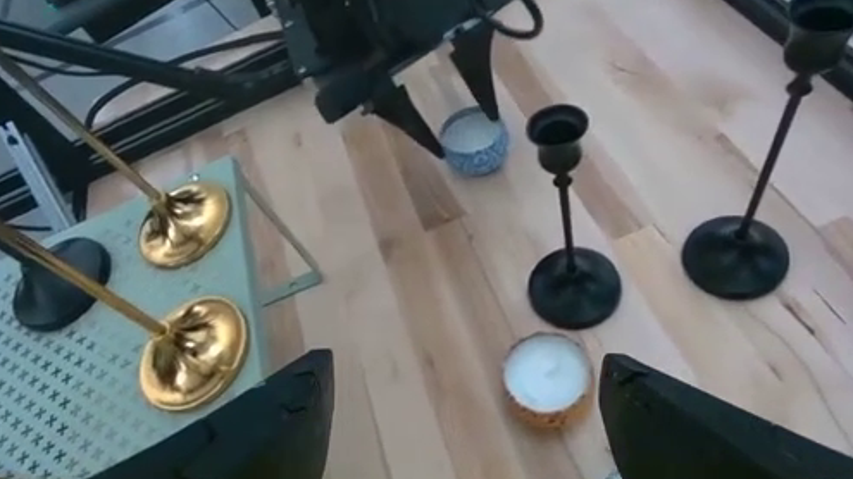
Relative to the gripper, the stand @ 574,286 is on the right.
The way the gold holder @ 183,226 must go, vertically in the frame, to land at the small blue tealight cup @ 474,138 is up.
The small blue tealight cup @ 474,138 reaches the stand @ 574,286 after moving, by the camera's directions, 6.5 cm right, 13.0 cm down and 8.0 cm back.
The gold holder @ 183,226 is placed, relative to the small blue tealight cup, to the left in this shot.
